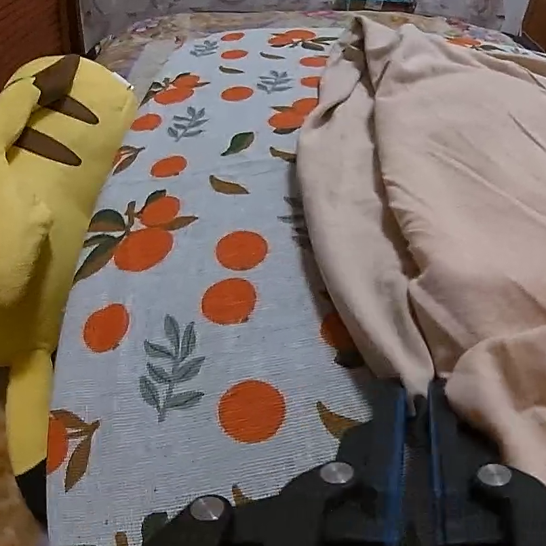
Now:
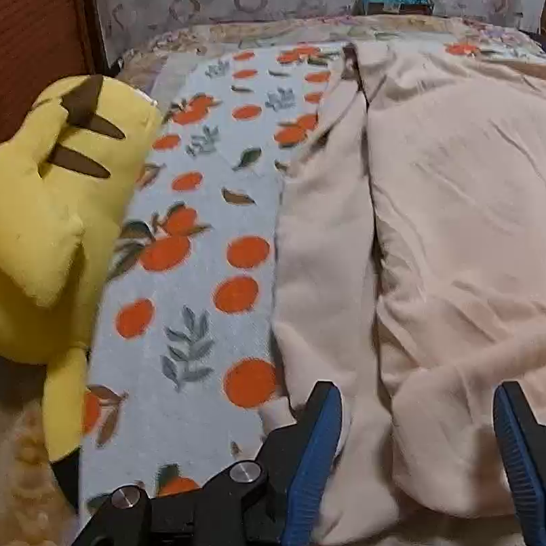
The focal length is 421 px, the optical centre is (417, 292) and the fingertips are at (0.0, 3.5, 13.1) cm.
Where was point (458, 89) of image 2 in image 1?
[468, 78]
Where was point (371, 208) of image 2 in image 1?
[383, 195]
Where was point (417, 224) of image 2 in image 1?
[436, 209]
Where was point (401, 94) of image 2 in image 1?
[408, 78]
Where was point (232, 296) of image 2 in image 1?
[225, 303]
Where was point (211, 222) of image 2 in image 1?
[197, 214]
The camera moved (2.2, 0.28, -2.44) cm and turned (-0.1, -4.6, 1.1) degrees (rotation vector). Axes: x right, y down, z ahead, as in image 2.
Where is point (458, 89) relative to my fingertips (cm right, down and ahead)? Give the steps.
In image 1: (468, 78)
Lens distortion: significant, but it mostly cancels in the depth
Corrected for the turn = (468, 78) rotated by (0.1, 4.6, -1.1) degrees = (499, 73)
Disparity in x = 499 - 458 = 41 px
Pixels from centre = 499 - 417 = 82 px
Depth = (focal length * move right - pixels from centre * move ahead) / disparity = (421 * 2.2 - 82 * (-2.44)) / 41 = (926.2 - (-200.08)) / 41 = 1126.28 / 41 = 27.5 cm
Right of the camera: about 3.0 cm
Down from the camera: about -14.4 cm
From the fingertips = (right, down, depth) - fingertips = (3.0, -14.4, 27.5) - (0.0, 3.5, 13.1) = (3.0, -17.9, 14.4) cm
Between the fingers? no
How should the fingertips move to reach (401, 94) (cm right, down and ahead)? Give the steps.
In image 1: (408, 78)
Lens distortion: significant, but it mostly cancels in the depth
Corrected for the turn = (408, 78) rotated by (0.1, 4.6, -1.1) degrees = (438, 77)
Disparity in x = 438 - 401 = 37 px
Pixels from centre = 438 - 417 = 21 px
Depth = (focal length * move right - pixels from centre * move ahead) / disparity = (421 * 2.2 - 21 * (-2.44)) / 37 = (926.2 - (-51.24)) / 37 = 977.44 / 37 = 26.4 cm
Right of the camera: about -1.0 cm
Down from the camera: about -13.5 cm
From the fingertips = (right, down, depth) - fingertips = (-1.0, -13.5, 26.4) - (0.0, 3.5, 13.1) = (-1.0, -17.0, 13.3) cm
Between the fingers? no
